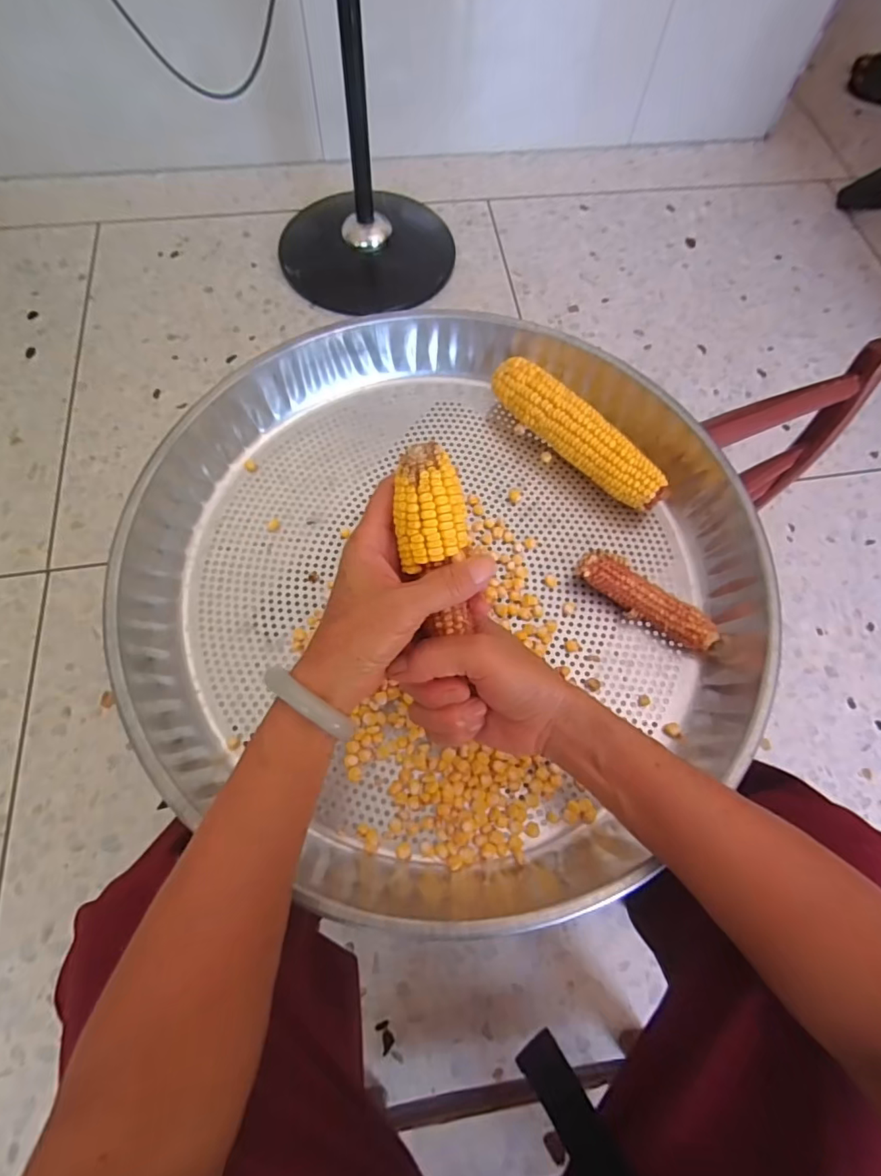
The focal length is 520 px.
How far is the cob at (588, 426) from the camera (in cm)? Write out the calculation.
Edge pixels: (498, 367), (659, 500)
Real size ≈ 19.5 cm
Size in pixels = √((659 − 498)² + (500 − 367)²) = 209 px
Depth = focal length × real size ÷ size in pixels = 520 × 19.5 ÷ 209 = 48.5 cm
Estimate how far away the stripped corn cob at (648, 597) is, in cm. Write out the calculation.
Edge pixels: (582, 557), (715, 645)
Real size ≈ 13.5 cm
Size in pixels = √((715 − 582)² + (645 − 557)²) = 159 px
Depth = focal length × real size ÷ size in pixels = 520 × 13.5 ÷ 159 = 44.2 cm
